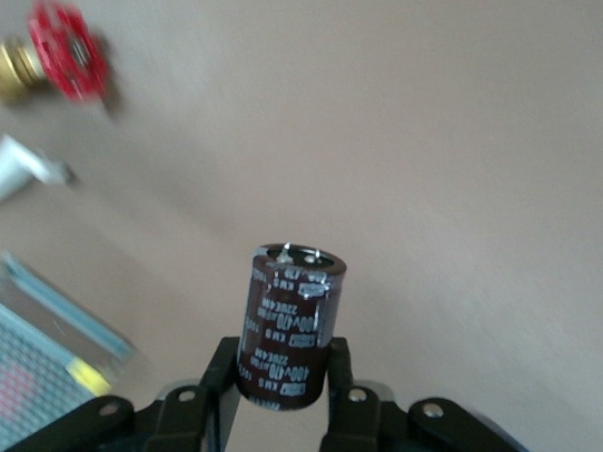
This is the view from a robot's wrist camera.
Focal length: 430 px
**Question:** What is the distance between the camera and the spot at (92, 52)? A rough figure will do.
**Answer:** I'd say 24 cm.

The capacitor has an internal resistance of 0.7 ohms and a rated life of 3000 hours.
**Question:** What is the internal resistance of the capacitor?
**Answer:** 0.7 ohms

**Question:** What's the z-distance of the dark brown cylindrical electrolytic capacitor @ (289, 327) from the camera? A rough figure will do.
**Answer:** Somewhere near 13 cm.

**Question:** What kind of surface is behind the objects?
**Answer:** A plain, light beige-grey surface

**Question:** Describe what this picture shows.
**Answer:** A dark brown cylindrical capacitor with pale printing is between two black gripper fingers, with a red-handled brass valve and other items on a plain pale surface to the left.

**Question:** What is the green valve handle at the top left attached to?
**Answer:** The valve handle is red, not green, and it is attached to a brass-coloured fitting.

